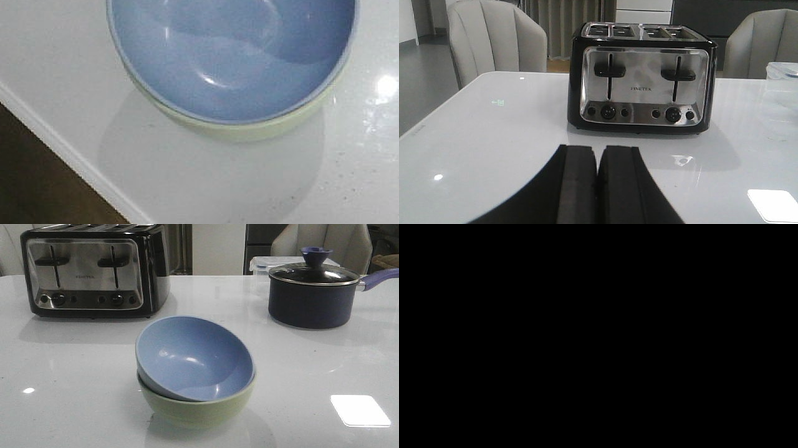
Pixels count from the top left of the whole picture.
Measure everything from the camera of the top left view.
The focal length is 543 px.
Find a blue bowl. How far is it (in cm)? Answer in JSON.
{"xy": [230, 23], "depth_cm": 35.0}
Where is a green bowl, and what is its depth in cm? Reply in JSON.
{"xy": [251, 128], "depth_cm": 28.9}
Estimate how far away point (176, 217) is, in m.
0.331
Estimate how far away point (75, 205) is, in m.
1.165
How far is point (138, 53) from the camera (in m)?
0.306
